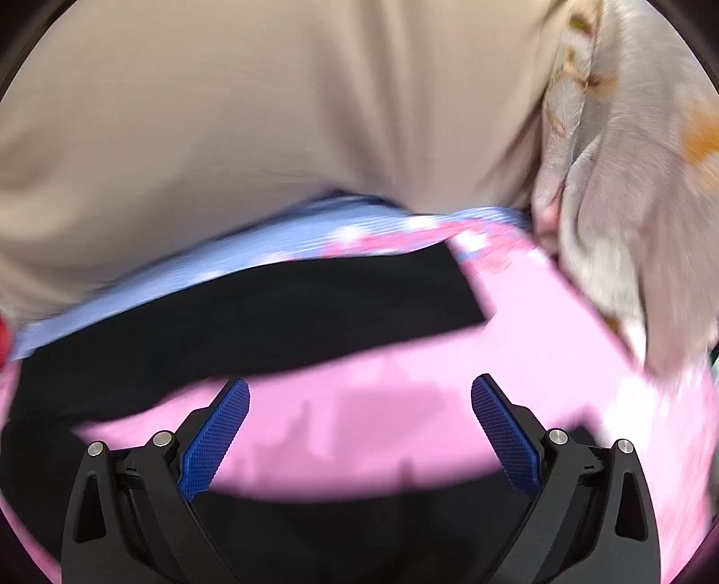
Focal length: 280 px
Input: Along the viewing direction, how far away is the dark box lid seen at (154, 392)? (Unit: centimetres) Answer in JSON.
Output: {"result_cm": null}
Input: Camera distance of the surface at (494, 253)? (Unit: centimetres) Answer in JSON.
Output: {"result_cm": 28.9}
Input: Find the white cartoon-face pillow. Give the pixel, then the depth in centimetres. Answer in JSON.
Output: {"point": null, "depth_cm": null}
